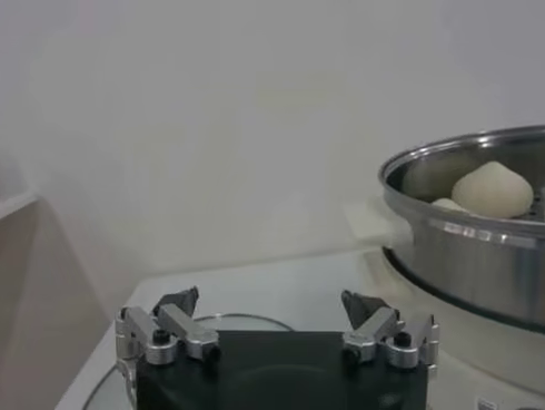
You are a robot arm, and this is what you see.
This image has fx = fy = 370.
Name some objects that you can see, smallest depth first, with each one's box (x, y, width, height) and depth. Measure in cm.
- white steamed bun: [452, 162, 82, 56]; 38.1 cm
- white steamed bun: [432, 198, 37, 15]; 39.0 cm

